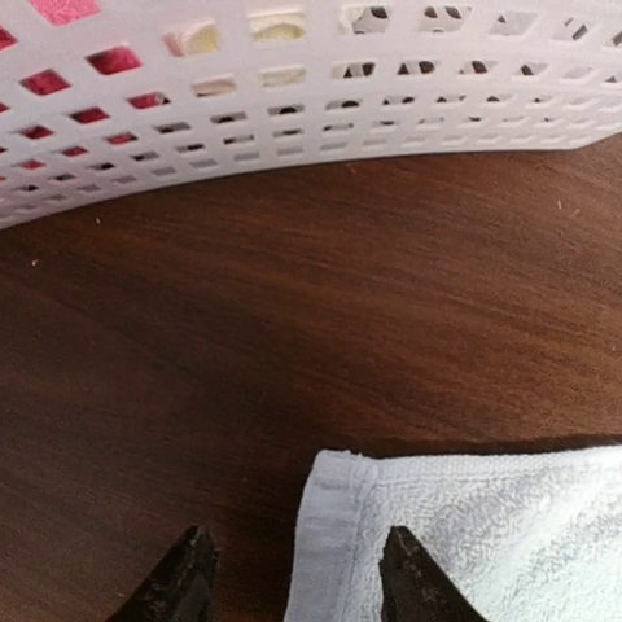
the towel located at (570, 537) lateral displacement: right 3.2 in
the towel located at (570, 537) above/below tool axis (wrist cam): down 0.4 in
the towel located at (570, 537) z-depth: 3.9 in
